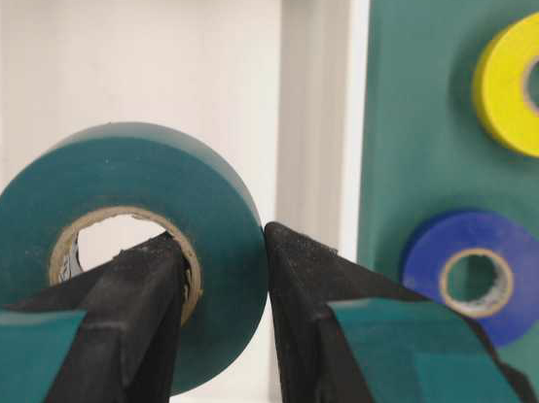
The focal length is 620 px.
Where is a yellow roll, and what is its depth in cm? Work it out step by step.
Location: (507, 110)
Edge pixels: (505, 29), (505, 146)
Size in the image = 146 - 29 = 117 px
Actual size ≈ 5.9 cm
Depth = focal length · actual size / size in the image = 620 · 5.9 / 117 = 31.3 cm
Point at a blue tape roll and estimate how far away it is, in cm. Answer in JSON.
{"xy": [451, 236], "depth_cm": 32.4}
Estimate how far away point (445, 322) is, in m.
0.08
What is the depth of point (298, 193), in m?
0.34
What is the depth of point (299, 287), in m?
0.10
